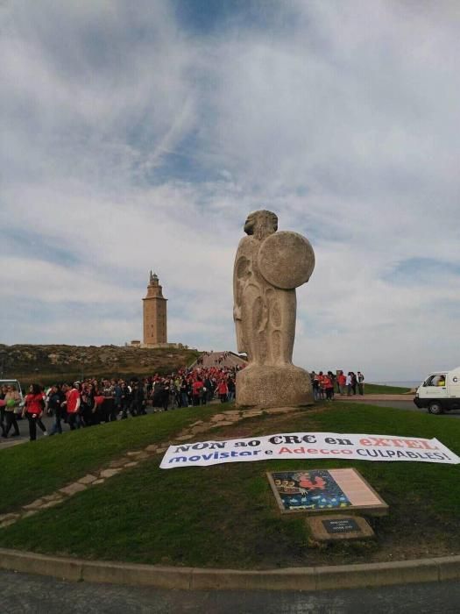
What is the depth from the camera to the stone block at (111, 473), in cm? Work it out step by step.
Edge pixels: (100, 476), (121, 469)
True size across the view ≈ 34.7 cm
Size in pixels = √((121 - 100)² + (476 - 469)²) = 22 px
Focal length ≈ 520 px
Depth = focal length · true size / size in pixels = 520 · 34.7 / 22 = 820.2 cm
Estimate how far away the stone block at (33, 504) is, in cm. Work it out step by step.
Edge pixels: (27, 508), (41, 499)
True size across the view ≈ 23.2 cm
Size in pixels = √((41 - 27)² + (508 - 499)²) = 17 px
Depth = focal length · true size / size in pixels = 520 · 23.2 / 17 = 709.6 cm
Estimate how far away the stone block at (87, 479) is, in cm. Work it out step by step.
Edge pixels: (77, 481), (96, 477)
True size across the view ≈ 30.7 cm
Size in pixels = √((96 - 77)² + (481 - 477)²) = 19 px
Depth = focal length · true size / size in pixels = 520 · 30.7 / 19 = 840.2 cm
